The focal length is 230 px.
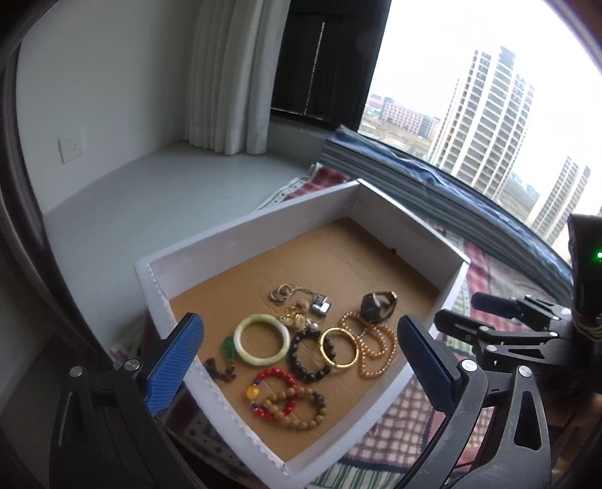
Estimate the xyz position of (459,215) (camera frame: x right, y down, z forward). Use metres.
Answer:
(0.504, -0.106, 0.601)

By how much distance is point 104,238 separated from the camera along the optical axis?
1.274ft

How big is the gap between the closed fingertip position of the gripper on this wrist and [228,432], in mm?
131

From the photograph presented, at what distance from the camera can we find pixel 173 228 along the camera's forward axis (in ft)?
1.48

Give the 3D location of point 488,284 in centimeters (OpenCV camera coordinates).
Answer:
(53.1, 10.0, 48.9)

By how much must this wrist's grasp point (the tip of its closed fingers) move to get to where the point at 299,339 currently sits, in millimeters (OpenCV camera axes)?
(0, 94, 186)

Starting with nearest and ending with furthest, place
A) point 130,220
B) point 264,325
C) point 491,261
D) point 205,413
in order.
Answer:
point 205,413, point 264,325, point 130,220, point 491,261

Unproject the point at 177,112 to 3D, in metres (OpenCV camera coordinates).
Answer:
(-0.480, -0.541, 0.712)

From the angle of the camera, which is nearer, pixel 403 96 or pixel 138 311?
pixel 138 311

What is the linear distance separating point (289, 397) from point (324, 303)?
159 millimetres

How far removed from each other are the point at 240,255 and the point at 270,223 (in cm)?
7.4

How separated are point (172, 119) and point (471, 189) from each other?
45.20 inches

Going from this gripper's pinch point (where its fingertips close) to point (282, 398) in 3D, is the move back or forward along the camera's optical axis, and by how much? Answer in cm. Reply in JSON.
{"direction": "forward", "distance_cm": 11.8}

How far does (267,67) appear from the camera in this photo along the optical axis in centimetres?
57.2

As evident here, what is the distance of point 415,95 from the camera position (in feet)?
1.99

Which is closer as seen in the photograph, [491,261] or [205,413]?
[205,413]

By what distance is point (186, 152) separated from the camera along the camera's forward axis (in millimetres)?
728

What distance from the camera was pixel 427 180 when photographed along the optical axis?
61.5 centimetres

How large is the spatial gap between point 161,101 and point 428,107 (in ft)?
3.16

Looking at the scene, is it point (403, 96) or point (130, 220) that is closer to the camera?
point (130, 220)

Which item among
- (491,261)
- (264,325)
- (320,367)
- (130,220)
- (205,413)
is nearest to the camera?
(205,413)

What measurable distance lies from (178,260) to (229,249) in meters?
0.09

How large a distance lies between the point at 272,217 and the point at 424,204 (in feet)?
1.68

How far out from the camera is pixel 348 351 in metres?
0.32

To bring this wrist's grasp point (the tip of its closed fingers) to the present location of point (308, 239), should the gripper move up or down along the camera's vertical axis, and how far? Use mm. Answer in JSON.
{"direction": "up", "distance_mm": 56}

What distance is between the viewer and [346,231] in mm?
524

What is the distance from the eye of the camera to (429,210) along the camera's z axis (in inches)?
25.11
